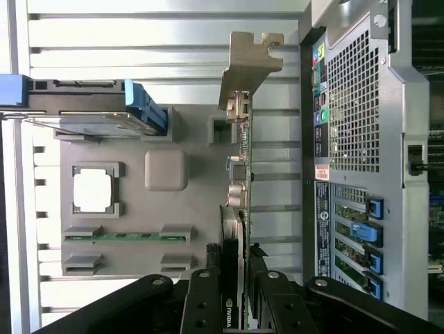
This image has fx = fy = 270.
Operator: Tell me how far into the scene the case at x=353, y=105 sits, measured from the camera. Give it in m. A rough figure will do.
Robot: Around 0.24 m.
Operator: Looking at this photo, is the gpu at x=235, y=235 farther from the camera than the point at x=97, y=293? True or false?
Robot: False.
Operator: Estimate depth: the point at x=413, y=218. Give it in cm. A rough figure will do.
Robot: The camera is 18 cm from the point at x=413, y=218.
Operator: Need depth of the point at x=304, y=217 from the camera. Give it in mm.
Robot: 332 mm, roughly.
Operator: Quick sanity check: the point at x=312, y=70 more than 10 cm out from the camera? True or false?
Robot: True.
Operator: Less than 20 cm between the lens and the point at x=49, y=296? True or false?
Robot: False.
